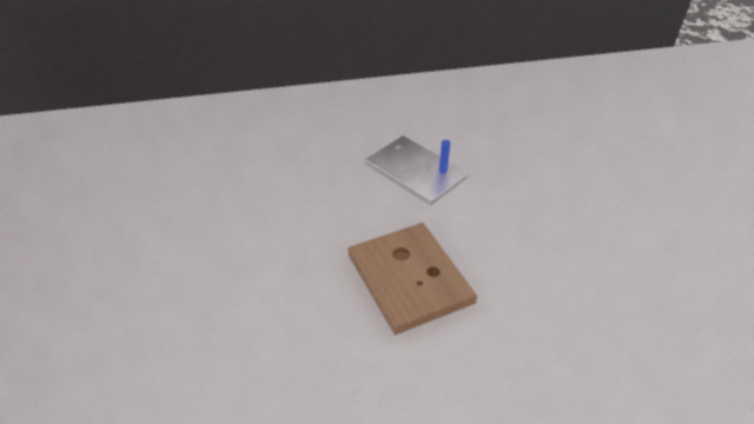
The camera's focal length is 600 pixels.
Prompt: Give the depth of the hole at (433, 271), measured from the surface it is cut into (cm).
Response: approximately 1 cm

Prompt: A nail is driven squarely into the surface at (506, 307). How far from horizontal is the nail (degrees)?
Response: approximately 90 deg

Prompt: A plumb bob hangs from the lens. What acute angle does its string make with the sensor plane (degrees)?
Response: approximately 44 deg

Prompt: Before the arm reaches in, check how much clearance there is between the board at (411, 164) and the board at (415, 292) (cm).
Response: approximately 4 cm

